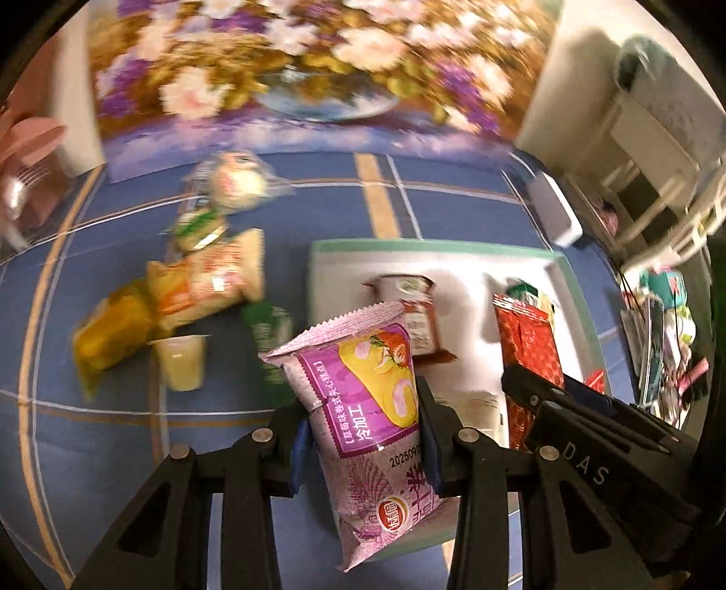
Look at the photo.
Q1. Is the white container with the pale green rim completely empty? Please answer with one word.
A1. No

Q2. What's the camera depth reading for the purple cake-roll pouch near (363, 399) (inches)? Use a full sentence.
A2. The camera is separated from the purple cake-roll pouch near (363, 399) by 3.4in.

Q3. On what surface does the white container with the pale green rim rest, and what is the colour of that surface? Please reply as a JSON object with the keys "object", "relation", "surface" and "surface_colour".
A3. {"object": "white container with pale green rim", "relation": "on", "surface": "table", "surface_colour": "blue"}

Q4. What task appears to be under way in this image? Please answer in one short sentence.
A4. A gripper appears to be moving packaged snacks between the table and a white container.

